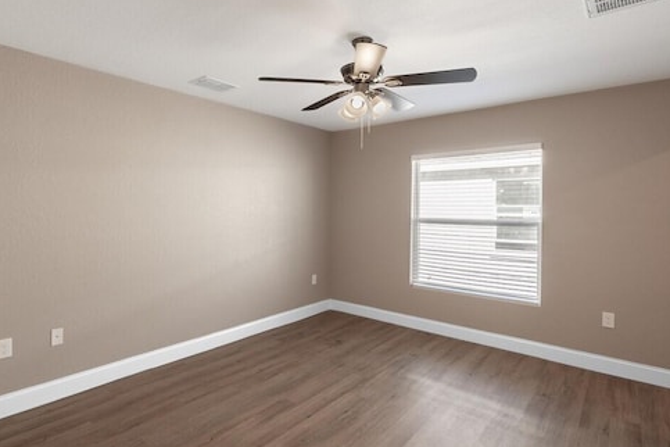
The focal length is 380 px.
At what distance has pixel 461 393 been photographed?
309cm

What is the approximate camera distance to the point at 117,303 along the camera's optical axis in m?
3.00

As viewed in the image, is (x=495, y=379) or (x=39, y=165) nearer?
(x=39, y=165)

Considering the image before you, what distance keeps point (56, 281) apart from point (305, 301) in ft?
9.78

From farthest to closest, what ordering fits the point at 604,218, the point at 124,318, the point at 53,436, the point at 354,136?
the point at 354,136 → the point at 604,218 → the point at 124,318 → the point at 53,436

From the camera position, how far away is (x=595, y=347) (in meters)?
3.66

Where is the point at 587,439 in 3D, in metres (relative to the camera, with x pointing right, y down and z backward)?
(1.55, 1.33, -2.55)

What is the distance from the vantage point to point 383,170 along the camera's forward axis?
16.0 feet

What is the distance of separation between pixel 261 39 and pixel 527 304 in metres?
3.48

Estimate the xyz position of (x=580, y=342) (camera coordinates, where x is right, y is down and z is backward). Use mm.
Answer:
(2211, 1074, -3721)

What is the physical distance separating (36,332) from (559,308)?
443cm

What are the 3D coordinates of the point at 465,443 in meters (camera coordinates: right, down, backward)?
(0.78, 1.33, -2.43)

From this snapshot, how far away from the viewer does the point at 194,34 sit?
2281mm

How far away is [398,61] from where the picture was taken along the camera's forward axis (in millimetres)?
2809

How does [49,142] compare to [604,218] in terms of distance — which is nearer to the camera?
[49,142]

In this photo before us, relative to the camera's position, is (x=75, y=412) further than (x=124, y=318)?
No

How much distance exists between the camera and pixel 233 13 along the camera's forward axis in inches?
80.7

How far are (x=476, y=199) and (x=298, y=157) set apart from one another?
2.14 meters

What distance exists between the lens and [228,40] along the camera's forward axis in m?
2.39

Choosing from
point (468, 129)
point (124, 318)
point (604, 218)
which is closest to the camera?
point (124, 318)

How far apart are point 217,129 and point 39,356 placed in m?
2.45

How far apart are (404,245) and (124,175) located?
3.21 meters

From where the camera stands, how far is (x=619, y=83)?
3.44m
